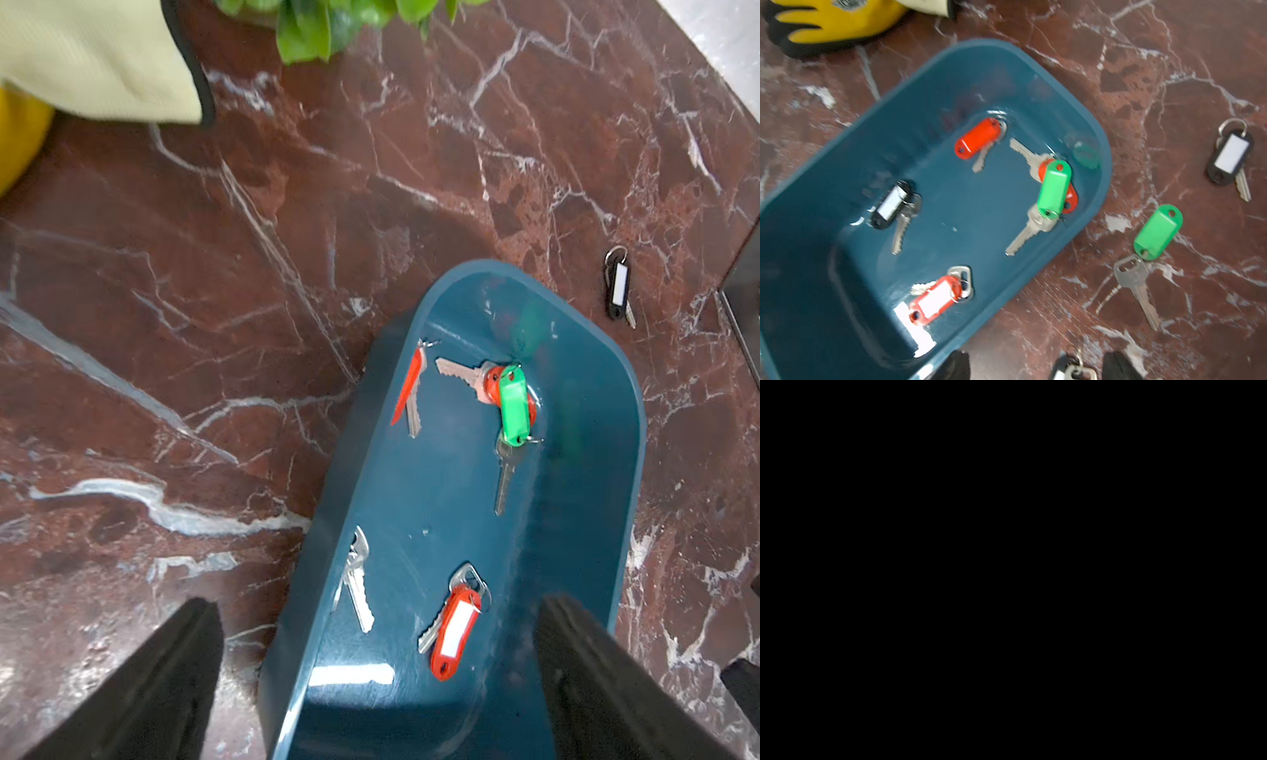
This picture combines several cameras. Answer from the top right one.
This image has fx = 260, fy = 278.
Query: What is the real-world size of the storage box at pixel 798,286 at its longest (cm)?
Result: 24.4
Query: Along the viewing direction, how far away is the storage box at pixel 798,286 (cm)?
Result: 19.3
